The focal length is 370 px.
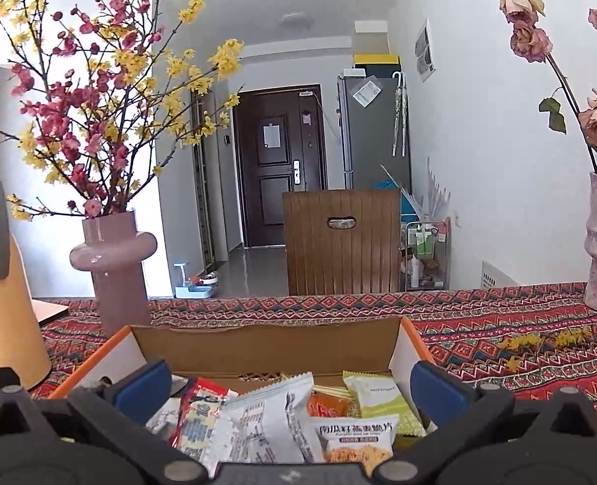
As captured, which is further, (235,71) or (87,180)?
(87,180)

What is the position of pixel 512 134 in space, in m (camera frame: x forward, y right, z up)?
(1.118, 0.763, 0.402)

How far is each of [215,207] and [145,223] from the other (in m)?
1.145

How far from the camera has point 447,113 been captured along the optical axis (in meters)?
1.840

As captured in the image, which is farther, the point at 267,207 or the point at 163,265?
the point at 267,207

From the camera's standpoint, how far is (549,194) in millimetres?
909

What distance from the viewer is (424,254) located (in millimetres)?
1964

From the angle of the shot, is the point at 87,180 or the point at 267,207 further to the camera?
the point at 267,207

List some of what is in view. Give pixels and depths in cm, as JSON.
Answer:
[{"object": "desk", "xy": [538, 365], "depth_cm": 35.7}]

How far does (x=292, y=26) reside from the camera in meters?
3.621

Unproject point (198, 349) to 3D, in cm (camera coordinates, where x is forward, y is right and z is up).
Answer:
(40.4, -11.7, -12.3)

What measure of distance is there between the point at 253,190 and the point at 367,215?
384.8cm

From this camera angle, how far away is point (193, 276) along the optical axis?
3311 mm

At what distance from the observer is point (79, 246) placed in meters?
0.506

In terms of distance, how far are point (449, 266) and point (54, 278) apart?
3238mm

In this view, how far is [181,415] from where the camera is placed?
0.879 ft

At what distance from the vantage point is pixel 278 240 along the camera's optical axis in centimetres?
499.4

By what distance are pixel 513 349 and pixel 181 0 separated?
3690 millimetres
